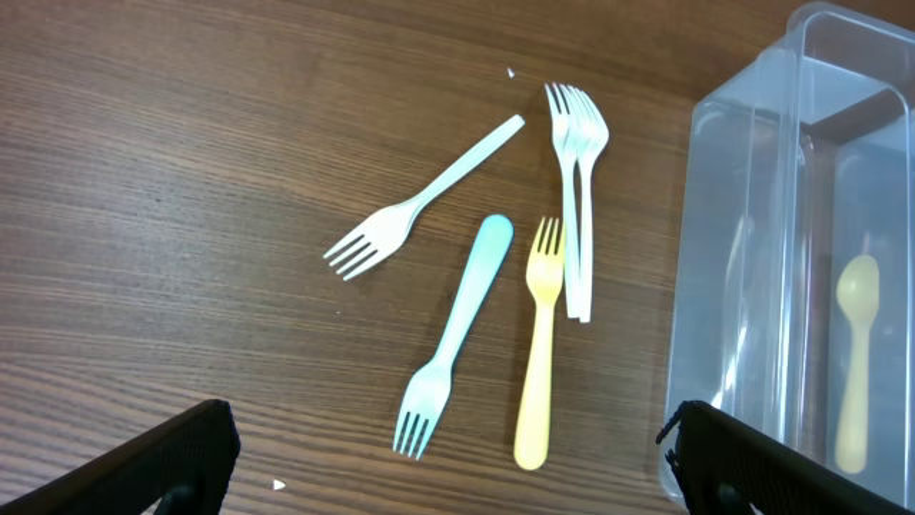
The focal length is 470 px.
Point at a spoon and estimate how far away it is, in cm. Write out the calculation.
Location: (859, 279)
Edge pixels: (856, 472), (858, 256)
Size in the image = √((858 - 856)² + (472 - 256)²) = 216 px
True size ≈ 16.3 cm
Depth = focal length × true size / size in the image = 470 × 16.3 / 216 = 35.5 cm
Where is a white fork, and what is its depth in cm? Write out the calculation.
Location: (376, 238)
Edge pixels: (342, 263), (513, 135)
Size in the image = √((513 - 342)² + (263 - 135)²) = 214 px
True size ≈ 14.5 cm
Depth = focal length × true size / size in the image = 470 × 14.5 / 214 = 31.8 cm
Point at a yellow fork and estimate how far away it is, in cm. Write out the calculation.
Location: (548, 252)
Edge pixels: (530, 470), (548, 218)
Size in the image = √((548 - 530)² + (470 - 218)²) = 253 px
True size ≈ 16.2 cm
Depth = focal length × true size / size in the image = 470 × 16.2 / 253 = 30.1 cm
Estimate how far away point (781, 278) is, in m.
0.239
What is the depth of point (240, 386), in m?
0.264
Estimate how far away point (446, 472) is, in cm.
28.2
